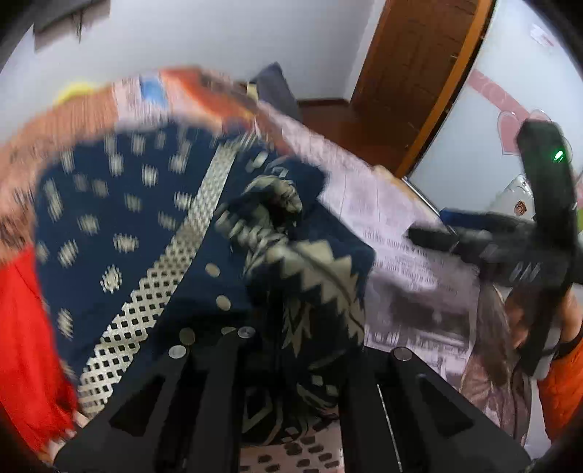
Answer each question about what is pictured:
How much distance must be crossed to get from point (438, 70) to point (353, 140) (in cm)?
92.3

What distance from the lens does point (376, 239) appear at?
0.245m

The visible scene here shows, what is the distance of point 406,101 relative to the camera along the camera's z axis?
1.349 meters

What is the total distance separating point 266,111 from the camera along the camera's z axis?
0.470 m

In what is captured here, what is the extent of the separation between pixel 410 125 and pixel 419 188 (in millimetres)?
732

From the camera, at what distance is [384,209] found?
0.922 ft

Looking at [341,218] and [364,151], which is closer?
[341,218]

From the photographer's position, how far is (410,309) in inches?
7.90

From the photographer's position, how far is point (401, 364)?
0.061 metres

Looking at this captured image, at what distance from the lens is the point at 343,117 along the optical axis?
1753 millimetres

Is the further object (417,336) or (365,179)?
(365,179)

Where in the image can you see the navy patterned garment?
(146, 226)

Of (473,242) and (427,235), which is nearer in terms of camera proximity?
(473,242)

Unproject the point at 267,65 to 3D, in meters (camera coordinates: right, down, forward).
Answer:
(-0.160, -1.135, 1.171)

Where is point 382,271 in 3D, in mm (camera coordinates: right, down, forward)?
(96, 39, 224)

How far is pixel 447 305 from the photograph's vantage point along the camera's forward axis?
204 mm

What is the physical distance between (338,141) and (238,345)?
1.604m

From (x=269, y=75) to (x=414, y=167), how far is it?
0.988 metres
